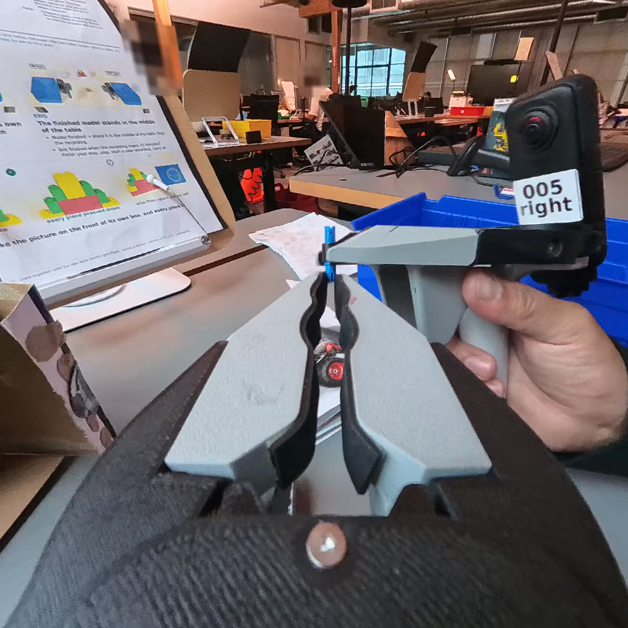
Of the spot at 63,449 and the spot at 574,171, the one sitting further away is the spot at 63,449.
Between the spot at 203,31 and the spot at 510,596, the object deeper in the scene is the spot at 203,31.
Seen from the camera, the spot at 126,148 lies further off than the spot at 554,406 by about 19.8 centimeters.
In camera coordinates, the spot at 482,487 has a depth of 6.0 centimeters.
In the real scene, the spot at 574,171 and the spot at 482,487 are separated by 20.1 centimeters, point to point.
A string stretched from the spot at 126,148 to the spot at 510,596 would measure 47.3 centimeters.
